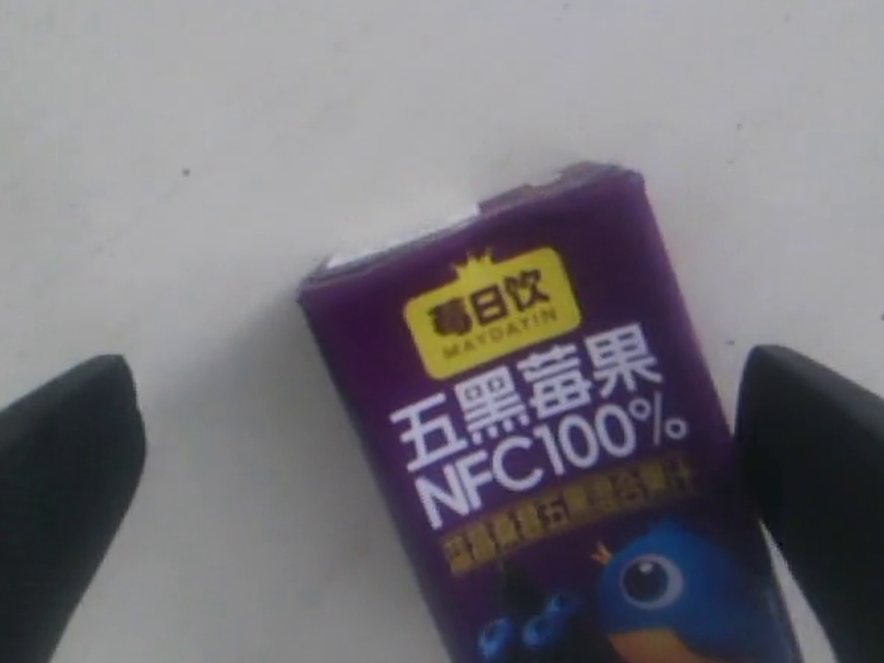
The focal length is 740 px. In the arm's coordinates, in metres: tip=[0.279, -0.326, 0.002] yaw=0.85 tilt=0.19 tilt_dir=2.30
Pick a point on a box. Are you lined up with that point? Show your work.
Box: pixel (543, 438)
Where the gripper would land: (451, 465)
Error right in the picture ~ 0.011 m
Error up in the picture ~ 0.011 m
Picture right, in the arm's axes = (cos(yaw), sin(yaw)) = (cos(0.85), sin(0.85)) = (0.660, 0.751)
Picture up, in the arm's axes = (-sin(yaw), cos(yaw)) = (-0.751, 0.660)
Move = error right * picture right + error up * picture up = 0.011 * (0.660, 0.751) + 0.011 * (-0.751, 0.660) = (-0.001, 0.016) m
Target = tip + move = (0.279, -0.326) + (-0.001, 0.016) = (0.278, -0.310) m
Length of the move = sqrt((-0.001)**2 + 0.016**2) = 0.016 m
Lined up (within 0.02 m)? 0.016 < 0.02, so yes
